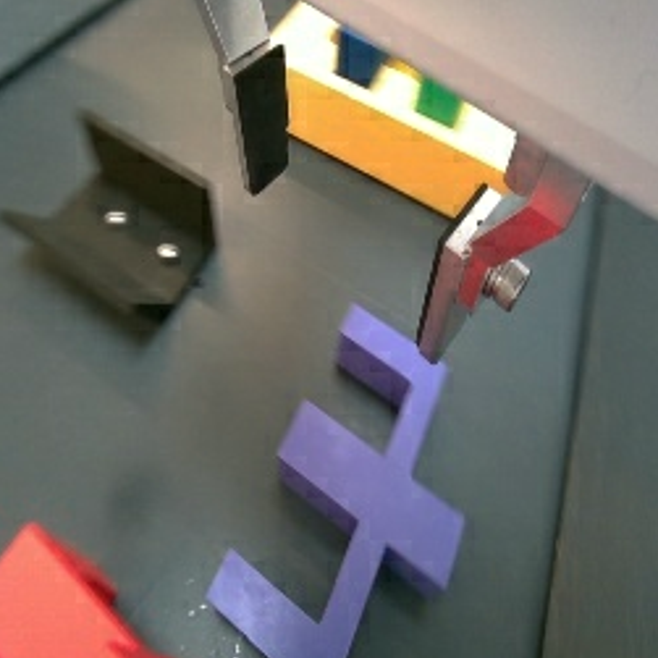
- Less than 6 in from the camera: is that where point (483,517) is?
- no
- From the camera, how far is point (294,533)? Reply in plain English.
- Looking through the camera, point (294,533) is about 9.3 in away.
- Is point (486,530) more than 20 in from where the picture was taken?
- no
